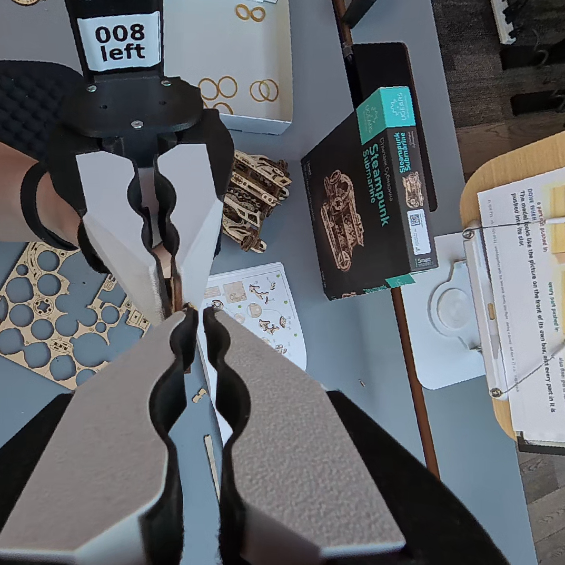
The surface at (415, 483) has a depth from the camera of 3.0 inches.
The distance from the camera to the surface at (286, 23) comes out to 24.5 inches.
The camera is separated from the surface at (554, 530) by 71.2 inches.
The estimated depth of the surface at (41, 377) from the camera is 17.2 inches.
The surface at (414, 53) appears at a camera distance of 29.6 inches.
The distance from the camera to the surface at (112, 408) comes out to 3.3 inches.
